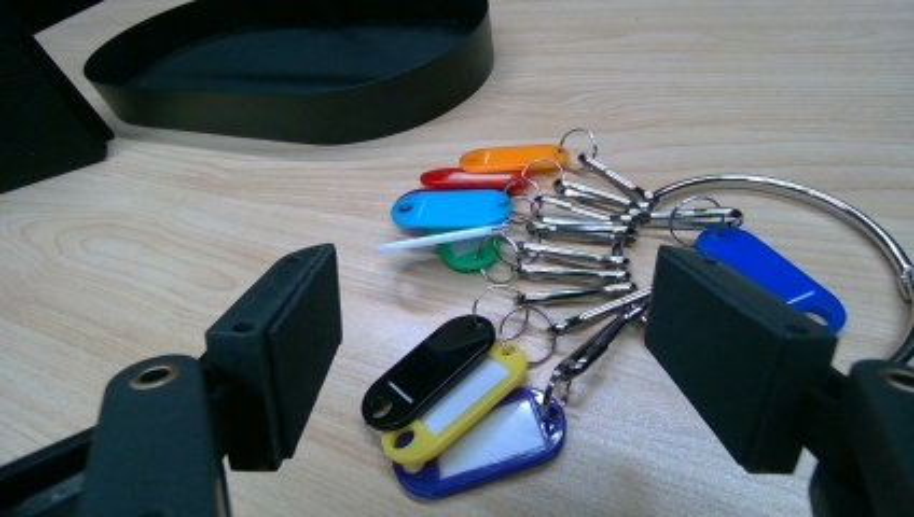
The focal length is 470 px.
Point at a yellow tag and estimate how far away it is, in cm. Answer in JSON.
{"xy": [414, 444], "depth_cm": 12.3}
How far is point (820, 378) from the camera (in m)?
0.068
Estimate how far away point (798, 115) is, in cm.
19.9
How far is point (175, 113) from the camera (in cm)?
27.6
